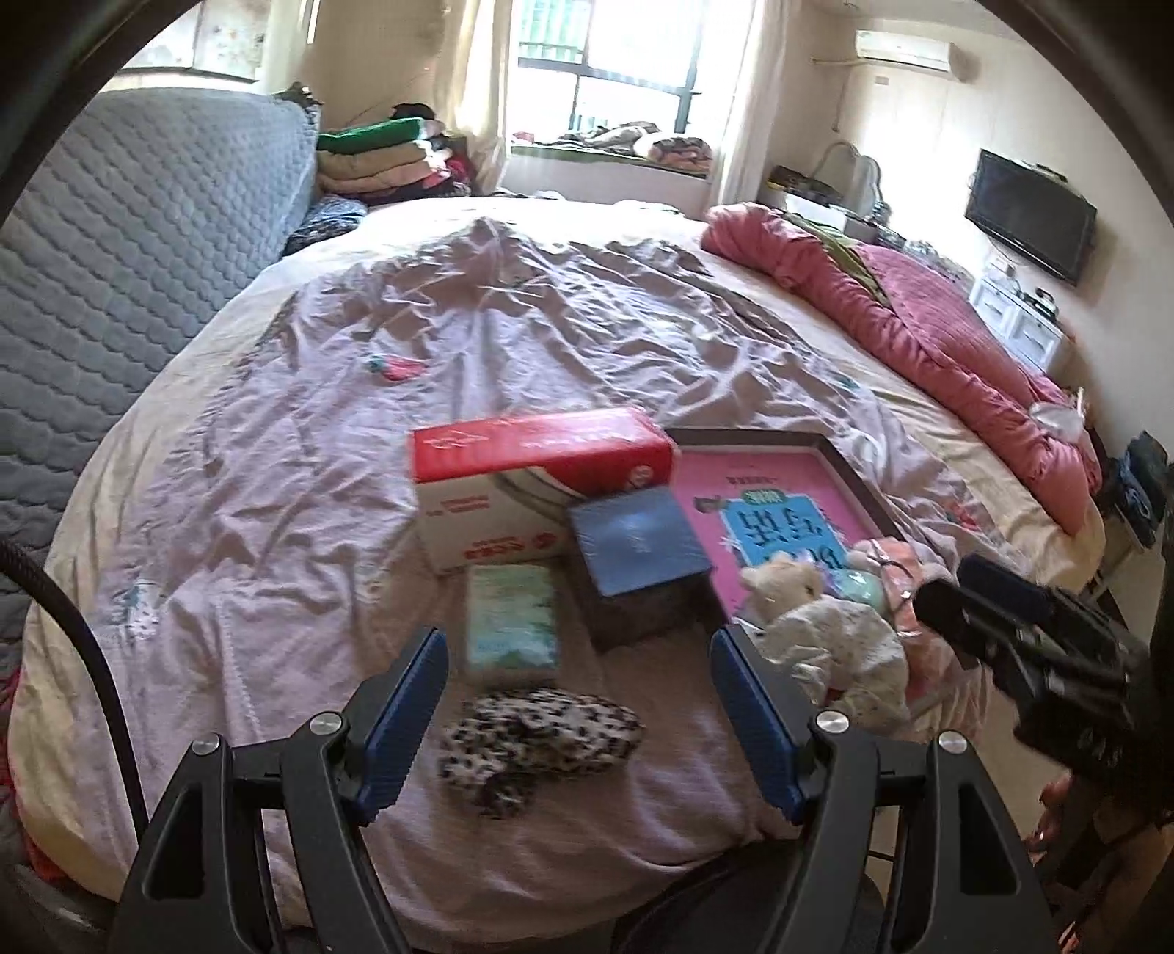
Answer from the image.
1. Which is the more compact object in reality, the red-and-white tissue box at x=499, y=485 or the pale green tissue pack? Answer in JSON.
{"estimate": "pale green tissue pack"}
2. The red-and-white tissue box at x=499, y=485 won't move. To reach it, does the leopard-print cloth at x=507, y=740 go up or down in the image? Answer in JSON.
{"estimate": "up"}
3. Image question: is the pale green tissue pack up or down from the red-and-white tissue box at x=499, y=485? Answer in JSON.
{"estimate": "down"}
